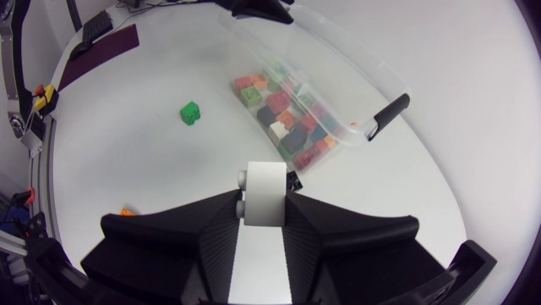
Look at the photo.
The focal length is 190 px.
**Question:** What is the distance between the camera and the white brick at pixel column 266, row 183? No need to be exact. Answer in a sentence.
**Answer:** In this image, the depth of the white brick at pixel column 266, row 183 is roughly 4 inches.

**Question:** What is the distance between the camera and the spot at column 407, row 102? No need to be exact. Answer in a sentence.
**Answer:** In this image, the depth of the spot at column 407, row 102 is roughly 8 inches.

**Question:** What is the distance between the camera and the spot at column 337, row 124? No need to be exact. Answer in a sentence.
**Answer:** In this image, the depth of the spot at column 337, row 124 is roughly 6 inches.

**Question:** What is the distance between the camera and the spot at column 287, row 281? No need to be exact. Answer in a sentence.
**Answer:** In this image, the depth of the spot at column 287, row 281 is roughly 9 inches.

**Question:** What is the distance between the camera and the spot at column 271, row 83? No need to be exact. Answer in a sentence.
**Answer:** In this image, the depth of the spot at column 271, row 83 is roughly 10 inches.

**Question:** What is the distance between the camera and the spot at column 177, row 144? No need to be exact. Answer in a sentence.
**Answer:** In this image, the depth of the spot at column 177, row 144 is roughly 12 inches.

